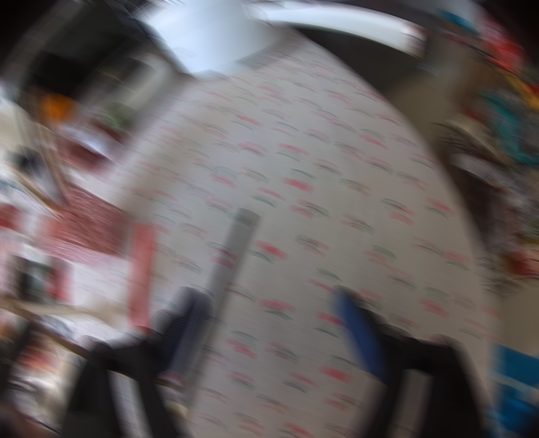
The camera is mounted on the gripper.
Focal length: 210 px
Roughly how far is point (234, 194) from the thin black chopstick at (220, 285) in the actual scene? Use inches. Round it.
3 in.
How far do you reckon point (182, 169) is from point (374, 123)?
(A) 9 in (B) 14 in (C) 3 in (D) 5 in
(A)
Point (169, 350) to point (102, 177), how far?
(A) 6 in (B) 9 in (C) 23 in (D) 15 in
(D)
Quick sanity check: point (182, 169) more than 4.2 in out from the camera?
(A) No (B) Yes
(B)
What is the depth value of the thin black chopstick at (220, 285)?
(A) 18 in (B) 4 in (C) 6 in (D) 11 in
(C)
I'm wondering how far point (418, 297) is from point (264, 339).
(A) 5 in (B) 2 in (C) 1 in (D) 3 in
(A)
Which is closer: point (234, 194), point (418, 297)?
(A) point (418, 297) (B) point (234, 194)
(A)
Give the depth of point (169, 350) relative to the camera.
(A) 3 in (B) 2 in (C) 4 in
(A)
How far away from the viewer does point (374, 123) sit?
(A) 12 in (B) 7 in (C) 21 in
(B)
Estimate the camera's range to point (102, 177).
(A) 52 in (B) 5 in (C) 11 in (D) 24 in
(C)
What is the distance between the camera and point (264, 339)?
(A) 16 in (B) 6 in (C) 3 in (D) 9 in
(B)
